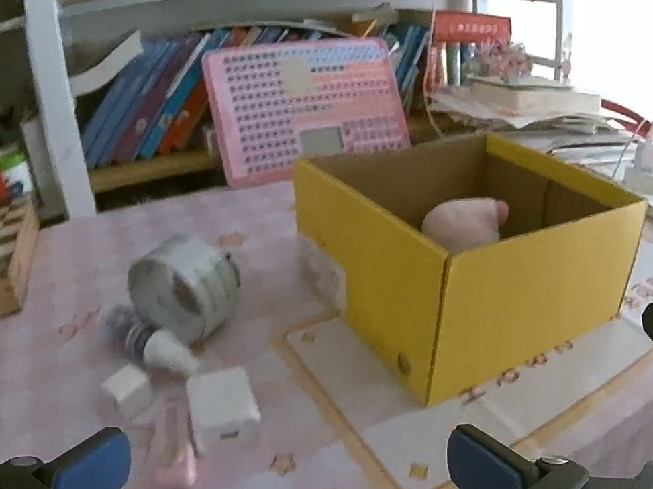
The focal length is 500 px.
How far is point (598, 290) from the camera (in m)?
0.362
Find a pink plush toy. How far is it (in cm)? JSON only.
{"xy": [462, 223], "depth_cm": 41.9}
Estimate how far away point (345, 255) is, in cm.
39.0
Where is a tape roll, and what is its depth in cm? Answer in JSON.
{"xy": [182, 287], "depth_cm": 37.1}
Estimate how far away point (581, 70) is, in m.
1.203
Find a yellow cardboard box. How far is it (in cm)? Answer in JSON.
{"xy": [447, 320], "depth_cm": 29.3}
